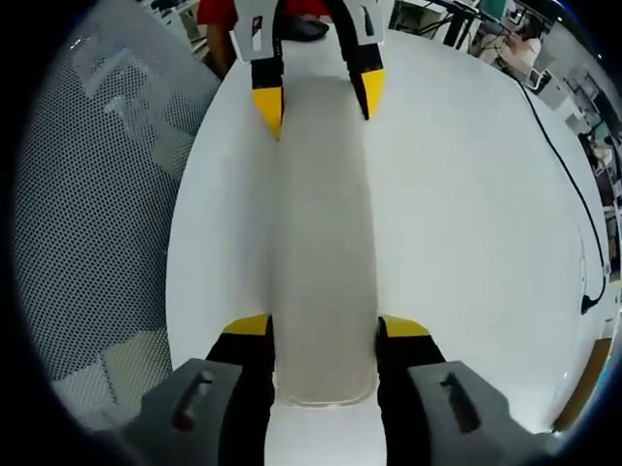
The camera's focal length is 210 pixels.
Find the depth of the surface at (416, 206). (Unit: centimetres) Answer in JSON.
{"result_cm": 14.1}

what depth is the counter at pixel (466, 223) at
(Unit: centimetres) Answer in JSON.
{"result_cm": 13.7}

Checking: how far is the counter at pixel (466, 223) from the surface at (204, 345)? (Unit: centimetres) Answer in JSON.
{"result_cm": 22.5}

